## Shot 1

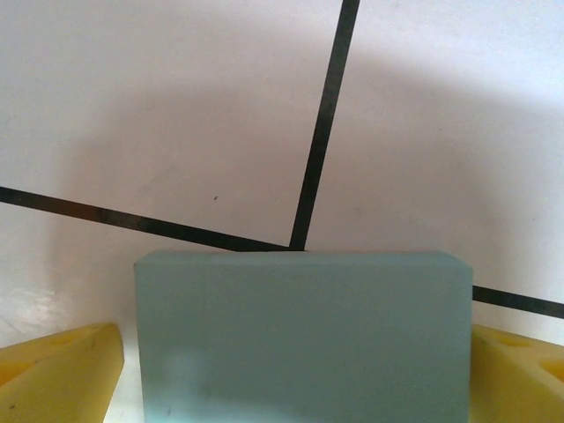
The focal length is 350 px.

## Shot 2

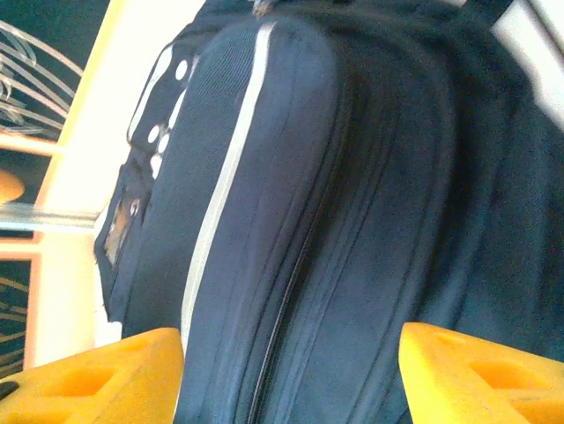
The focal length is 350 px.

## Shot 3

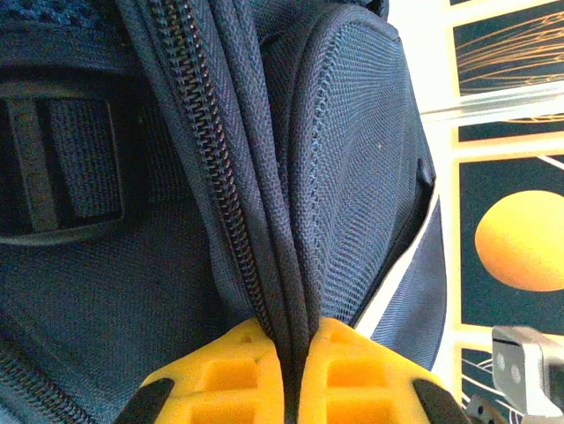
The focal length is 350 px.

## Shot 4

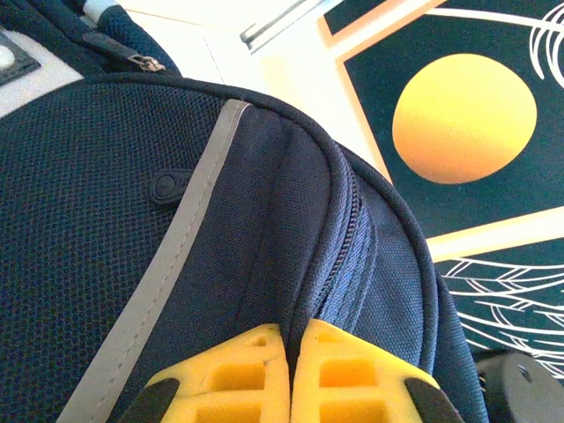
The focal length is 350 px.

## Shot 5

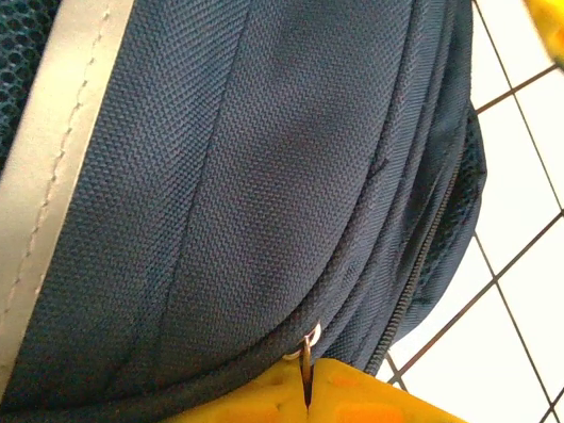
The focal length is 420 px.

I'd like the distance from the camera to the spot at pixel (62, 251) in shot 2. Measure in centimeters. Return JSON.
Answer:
{"answer_cm": 78.3}
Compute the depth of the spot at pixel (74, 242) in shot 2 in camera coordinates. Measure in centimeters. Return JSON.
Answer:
{"answer_cm": 80.5}
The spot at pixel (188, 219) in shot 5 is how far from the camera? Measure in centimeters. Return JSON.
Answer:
{"answer_cm": 8.0}
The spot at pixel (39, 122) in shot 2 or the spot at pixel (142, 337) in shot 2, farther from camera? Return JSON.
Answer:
{"answer": "spot at pixel (39, 122) in shot 2"}
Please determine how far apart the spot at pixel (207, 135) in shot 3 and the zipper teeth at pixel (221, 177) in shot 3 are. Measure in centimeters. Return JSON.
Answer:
{"answer_cm": 0.9}
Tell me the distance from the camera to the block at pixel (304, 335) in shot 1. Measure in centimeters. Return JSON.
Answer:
{"answer_cm": 7.5}
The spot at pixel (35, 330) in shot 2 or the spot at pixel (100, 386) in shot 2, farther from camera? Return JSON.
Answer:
{"answer": "spot at pixel (35, 330) in shot 2"}
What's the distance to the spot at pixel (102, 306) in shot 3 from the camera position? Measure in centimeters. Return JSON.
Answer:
{"answer_cm": 8.8}
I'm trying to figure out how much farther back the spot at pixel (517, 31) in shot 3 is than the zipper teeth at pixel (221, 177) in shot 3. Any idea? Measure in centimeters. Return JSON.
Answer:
{"answer_cm": 41.9}
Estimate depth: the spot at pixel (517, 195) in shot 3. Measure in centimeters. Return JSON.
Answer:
{"answer_cm": 63.3}
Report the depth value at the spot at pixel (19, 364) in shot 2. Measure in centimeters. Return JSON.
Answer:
{"answer_cm": 66.1}
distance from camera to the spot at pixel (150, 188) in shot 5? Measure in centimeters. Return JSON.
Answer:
{"answer_cm": 7.6}
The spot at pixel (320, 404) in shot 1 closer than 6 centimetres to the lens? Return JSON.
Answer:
{"answer": false}
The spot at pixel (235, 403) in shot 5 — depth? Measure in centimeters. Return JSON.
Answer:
{"answer_cm": 7.1}
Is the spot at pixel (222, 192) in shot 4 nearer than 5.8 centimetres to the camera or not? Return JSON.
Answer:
{"answer": false}
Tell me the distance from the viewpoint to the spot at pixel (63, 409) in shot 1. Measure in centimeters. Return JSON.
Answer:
{"answer_cm": 7.0}
